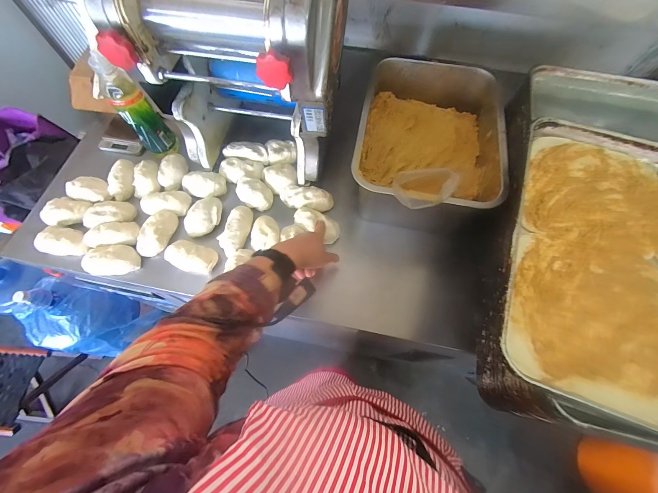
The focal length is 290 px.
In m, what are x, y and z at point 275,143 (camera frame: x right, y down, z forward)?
(-0.124, -0.239, 0.666)

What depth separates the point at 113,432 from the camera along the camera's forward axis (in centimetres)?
17.4

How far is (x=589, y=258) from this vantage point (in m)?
0.377

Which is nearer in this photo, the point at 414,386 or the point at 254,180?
the point at 254,180

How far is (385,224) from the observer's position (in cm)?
59.6

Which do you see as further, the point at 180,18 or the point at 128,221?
the point at 128,221

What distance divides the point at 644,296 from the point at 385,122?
495mm

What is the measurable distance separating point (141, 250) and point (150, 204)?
0.342 feet

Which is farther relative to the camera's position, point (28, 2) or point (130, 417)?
point (28, 2)

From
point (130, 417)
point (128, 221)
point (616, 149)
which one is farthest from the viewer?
point (128, 221)

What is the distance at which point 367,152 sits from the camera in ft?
1.972

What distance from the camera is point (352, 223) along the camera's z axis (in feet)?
2.294

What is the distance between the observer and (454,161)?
58.8 cm

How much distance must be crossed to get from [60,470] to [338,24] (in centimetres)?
54.6

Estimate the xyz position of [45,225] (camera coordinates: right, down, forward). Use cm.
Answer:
(-59.0, -4.4, 59.8)

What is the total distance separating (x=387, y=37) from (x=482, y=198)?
594 millimetres

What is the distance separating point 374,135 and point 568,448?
137.9 centimetres

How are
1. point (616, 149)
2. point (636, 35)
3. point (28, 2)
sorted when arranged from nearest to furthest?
point (616, 149) < point (636, 35) < point (28, 2)

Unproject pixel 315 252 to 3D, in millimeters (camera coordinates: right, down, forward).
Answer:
(-21, 9, 452)

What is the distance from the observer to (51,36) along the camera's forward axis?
1042mm

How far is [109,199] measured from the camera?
2.062 ft

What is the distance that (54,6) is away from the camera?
3.218ft

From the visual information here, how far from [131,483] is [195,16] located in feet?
1.641
